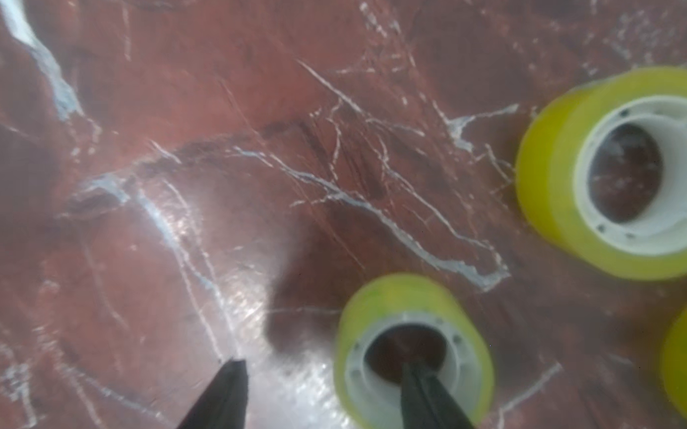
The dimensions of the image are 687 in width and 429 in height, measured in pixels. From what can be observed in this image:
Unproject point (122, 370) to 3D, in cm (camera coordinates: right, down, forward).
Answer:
(-8.0, 5.2, 12.0)

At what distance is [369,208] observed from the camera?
107mm

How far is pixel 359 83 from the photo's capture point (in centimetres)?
10.1

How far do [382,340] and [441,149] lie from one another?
6.0 cm

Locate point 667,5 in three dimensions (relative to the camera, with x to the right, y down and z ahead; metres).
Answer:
(0.089, -0.054, 0.094)

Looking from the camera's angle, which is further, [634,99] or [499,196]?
[499,196]

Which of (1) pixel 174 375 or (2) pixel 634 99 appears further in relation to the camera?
(1) pixel 174 375

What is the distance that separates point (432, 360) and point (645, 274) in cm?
6.0

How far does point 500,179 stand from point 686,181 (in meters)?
0.04

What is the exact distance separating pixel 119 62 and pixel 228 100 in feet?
0.13

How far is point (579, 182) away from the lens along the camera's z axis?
3.45 inches

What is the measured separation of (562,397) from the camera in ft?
0.37

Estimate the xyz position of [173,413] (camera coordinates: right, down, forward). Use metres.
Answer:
(-0.061, 0.066, 0.122)

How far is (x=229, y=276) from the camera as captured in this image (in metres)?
0.11

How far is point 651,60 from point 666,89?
2.2cm

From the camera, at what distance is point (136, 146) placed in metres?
0.11

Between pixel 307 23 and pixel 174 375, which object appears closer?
pixel 307 23

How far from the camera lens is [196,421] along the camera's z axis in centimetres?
7.2

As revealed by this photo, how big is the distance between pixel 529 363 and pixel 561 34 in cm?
9.3

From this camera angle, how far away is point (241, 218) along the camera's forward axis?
4.29 inches

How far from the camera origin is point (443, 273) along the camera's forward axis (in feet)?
0.36
